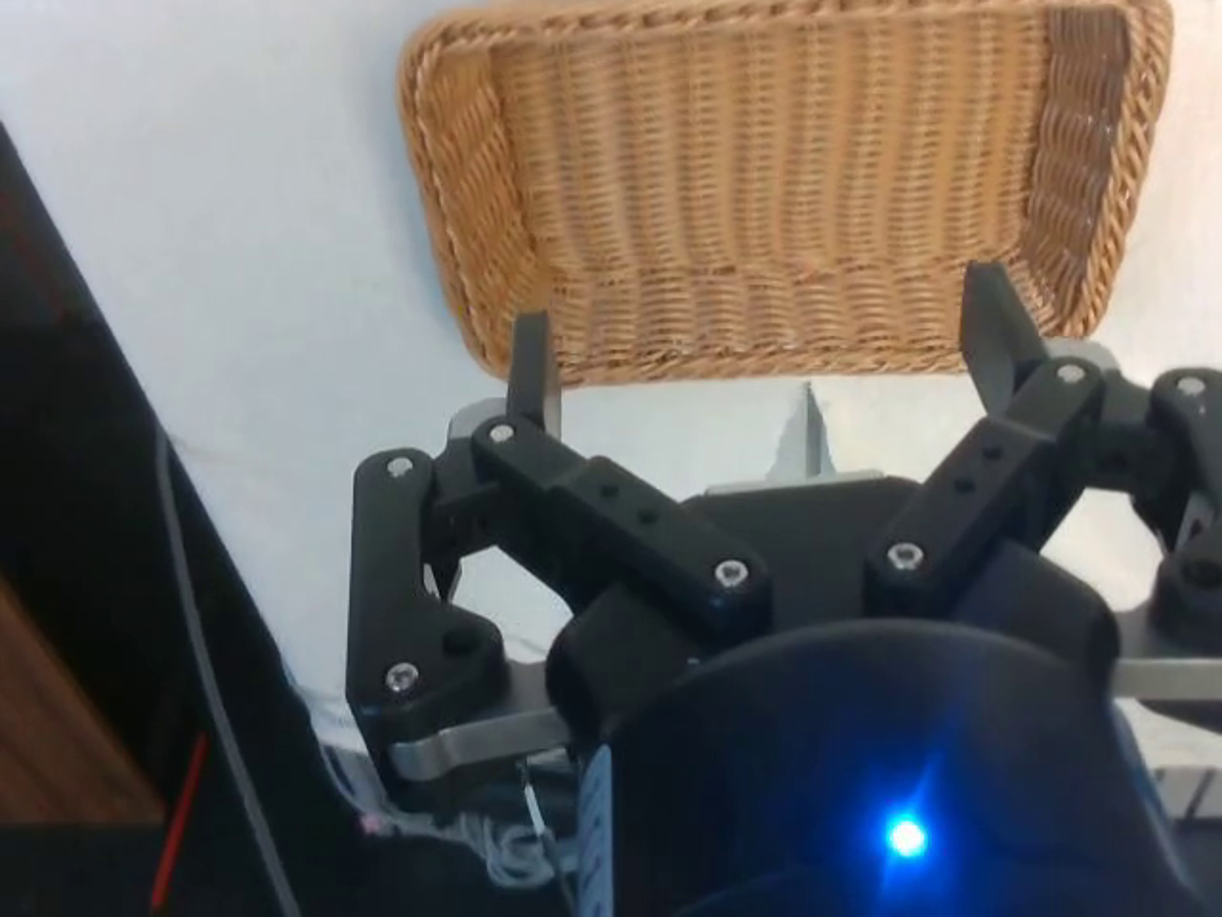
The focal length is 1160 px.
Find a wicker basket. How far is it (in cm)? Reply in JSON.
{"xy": [764, 191], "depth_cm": 54.2}
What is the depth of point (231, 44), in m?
0.52
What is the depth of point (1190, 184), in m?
0.55
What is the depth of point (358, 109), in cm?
53.7
